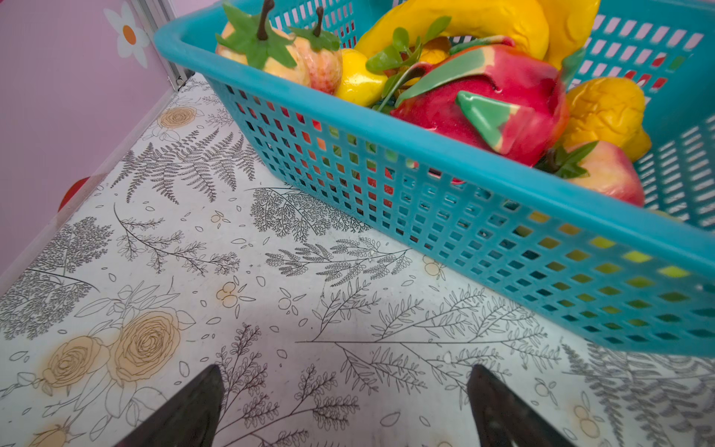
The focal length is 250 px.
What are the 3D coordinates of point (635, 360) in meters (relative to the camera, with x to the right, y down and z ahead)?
(0.173, 0.070, 0.149)

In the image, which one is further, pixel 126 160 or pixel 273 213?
pixel 126 160

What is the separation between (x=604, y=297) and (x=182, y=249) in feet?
0.832

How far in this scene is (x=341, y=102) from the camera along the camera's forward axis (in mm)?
103

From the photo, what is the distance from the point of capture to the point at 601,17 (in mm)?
204

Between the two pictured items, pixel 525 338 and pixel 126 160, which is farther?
pixel 126 160

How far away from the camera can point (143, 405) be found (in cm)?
13.6

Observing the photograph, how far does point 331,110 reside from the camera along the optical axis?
0.101 metres

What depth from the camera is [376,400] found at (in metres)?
0.138

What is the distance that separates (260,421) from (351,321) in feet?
0.227

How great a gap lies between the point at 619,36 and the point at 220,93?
12.36 inches

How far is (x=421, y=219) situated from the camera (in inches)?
5.86

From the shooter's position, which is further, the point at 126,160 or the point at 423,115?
the point at 126,160

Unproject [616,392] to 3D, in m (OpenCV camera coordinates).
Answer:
(0.152, 0.083, 0.140)

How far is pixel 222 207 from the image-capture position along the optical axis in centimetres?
21.2

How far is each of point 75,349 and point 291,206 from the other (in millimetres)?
159

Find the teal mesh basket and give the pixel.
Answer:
(425, 185)

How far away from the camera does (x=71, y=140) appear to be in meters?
0.261
